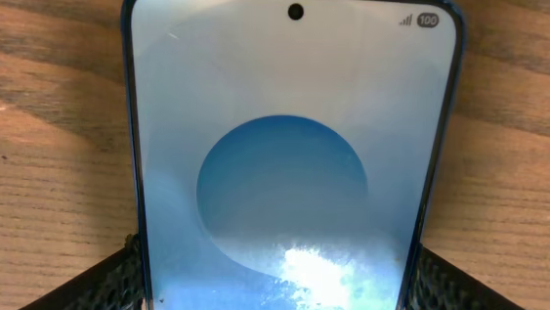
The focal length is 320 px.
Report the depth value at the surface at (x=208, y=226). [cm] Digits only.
8.5
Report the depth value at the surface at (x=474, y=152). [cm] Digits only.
8.7
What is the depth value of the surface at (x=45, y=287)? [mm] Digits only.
100
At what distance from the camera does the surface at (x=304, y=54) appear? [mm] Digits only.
72
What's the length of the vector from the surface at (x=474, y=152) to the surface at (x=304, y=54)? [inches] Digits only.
2.2
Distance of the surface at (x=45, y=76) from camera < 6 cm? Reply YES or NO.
NO
